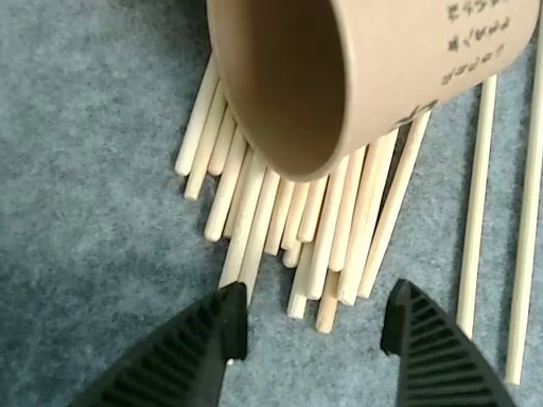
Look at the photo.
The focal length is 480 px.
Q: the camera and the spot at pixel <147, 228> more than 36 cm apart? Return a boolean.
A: false
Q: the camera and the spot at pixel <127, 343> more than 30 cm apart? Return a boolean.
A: false
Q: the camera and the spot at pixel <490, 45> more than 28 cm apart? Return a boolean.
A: false
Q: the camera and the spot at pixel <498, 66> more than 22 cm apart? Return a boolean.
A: false
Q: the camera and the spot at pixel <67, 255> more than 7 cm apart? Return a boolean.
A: true
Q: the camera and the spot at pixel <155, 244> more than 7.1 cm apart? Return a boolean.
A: true
